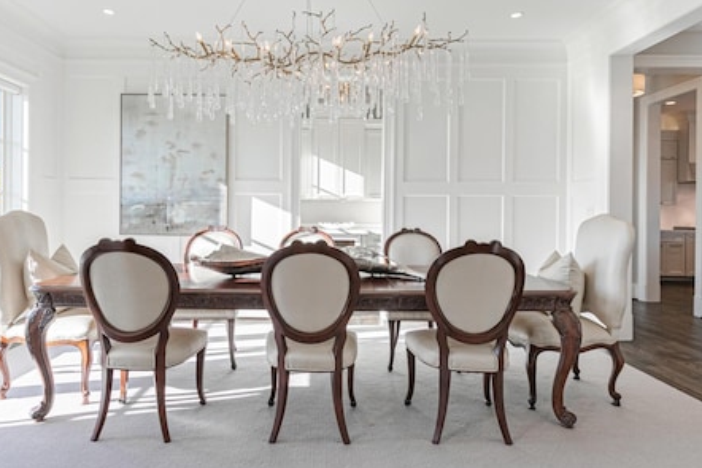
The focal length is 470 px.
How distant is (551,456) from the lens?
89.4 inches

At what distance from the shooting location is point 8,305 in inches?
104

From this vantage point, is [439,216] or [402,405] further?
[439,216]

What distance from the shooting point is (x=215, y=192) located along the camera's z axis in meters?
4.85

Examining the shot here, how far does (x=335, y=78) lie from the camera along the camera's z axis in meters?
3.08

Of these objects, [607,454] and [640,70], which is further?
[640,70]

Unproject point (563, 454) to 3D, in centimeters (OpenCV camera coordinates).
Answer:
(97, 101, 229)

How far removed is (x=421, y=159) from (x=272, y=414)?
323cm

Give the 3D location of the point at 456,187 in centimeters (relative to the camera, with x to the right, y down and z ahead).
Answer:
(111, -51, 503)

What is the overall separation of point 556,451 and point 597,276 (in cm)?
120

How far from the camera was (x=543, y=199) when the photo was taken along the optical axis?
199 inches

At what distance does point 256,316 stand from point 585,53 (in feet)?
13.7

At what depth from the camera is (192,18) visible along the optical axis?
13.2 feet

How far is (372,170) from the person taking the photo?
231 inches

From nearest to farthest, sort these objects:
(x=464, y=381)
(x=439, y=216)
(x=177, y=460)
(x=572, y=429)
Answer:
(x=177, y=460), (x=572, y=429), (x=464, y=381), (x=439, y=216)

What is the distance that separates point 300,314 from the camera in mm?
2231

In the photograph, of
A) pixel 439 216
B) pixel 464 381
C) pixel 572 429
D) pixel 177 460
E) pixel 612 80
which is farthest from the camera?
pixel 439 216

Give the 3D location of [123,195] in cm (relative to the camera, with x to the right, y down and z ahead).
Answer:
(-243, -41, 479)

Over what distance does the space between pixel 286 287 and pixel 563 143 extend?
13.1 feet

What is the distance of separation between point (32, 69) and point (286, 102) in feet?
8.85

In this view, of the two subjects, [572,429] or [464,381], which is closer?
[572,429]

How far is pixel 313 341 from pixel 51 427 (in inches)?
56.5

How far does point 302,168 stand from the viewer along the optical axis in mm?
5262
